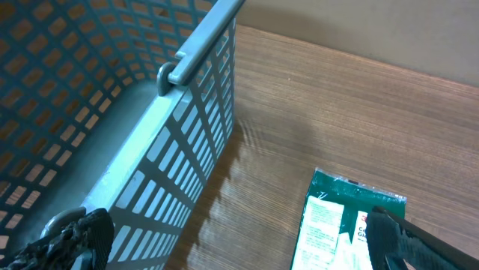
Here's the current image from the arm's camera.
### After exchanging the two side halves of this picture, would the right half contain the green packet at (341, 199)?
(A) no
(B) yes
A

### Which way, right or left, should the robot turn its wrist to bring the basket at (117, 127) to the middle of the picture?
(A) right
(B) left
B

